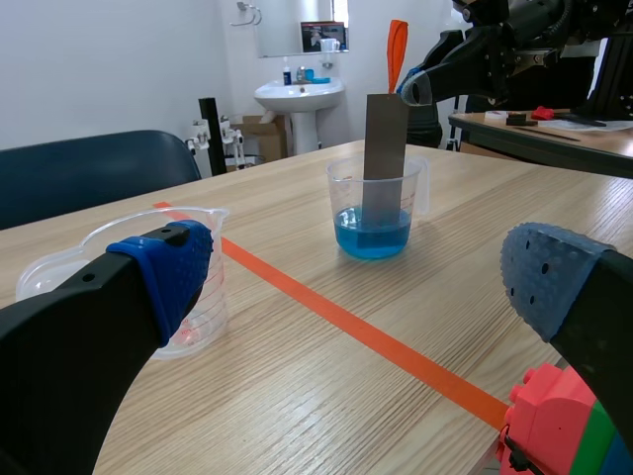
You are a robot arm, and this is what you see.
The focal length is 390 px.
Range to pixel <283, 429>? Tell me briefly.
In this image, the depth of pixel <283, 429> is roughly 0.22 metres.

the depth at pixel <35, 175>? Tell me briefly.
Along the camera's viewing axis, pixel <35, 175> is 0.67 metres out.

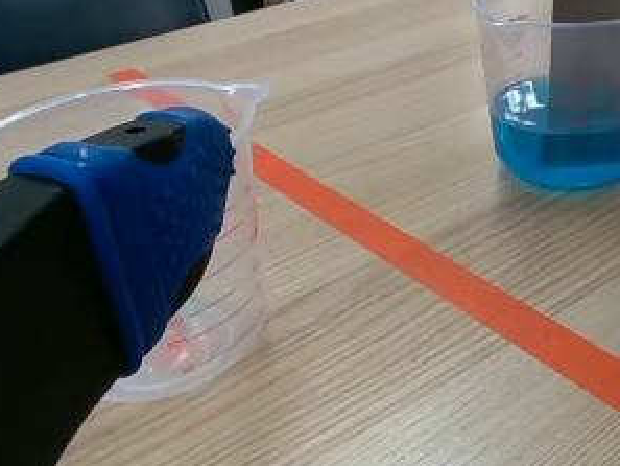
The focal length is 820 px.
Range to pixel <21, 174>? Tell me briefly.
In this image, the depth of pixel <21, 174> is roughly 0.09 metres.

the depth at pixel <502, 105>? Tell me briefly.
Along the camera's viewing axis, pixel <502, 105> is 0.37 metres out.

